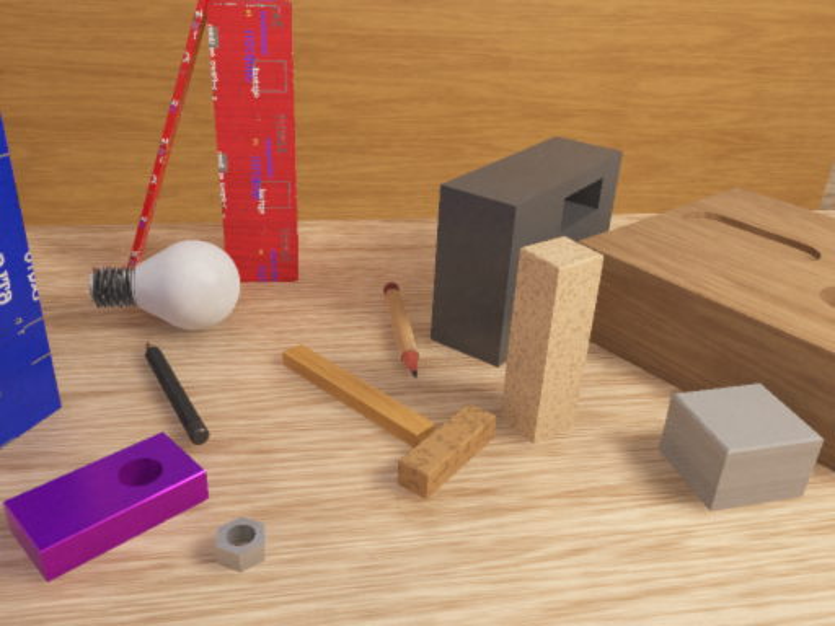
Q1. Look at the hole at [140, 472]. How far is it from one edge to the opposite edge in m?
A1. 0.019 meters

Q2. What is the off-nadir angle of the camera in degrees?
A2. 62 degrees

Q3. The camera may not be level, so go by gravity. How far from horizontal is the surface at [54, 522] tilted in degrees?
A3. 0 degrees

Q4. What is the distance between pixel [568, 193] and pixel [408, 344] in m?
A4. 0.132 meters

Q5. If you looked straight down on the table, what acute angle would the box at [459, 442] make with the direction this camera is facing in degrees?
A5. 35 degrees

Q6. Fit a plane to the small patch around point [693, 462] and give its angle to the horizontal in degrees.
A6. 90 degrees

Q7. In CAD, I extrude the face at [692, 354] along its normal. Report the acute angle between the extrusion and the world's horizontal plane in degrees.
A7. 0 degrees

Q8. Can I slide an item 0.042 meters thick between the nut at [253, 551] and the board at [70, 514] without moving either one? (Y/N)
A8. N

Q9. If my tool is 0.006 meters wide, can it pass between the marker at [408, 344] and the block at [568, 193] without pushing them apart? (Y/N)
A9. Y

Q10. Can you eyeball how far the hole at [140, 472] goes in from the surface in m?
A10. 0.012 meters

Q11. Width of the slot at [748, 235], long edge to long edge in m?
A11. 0.035 meters

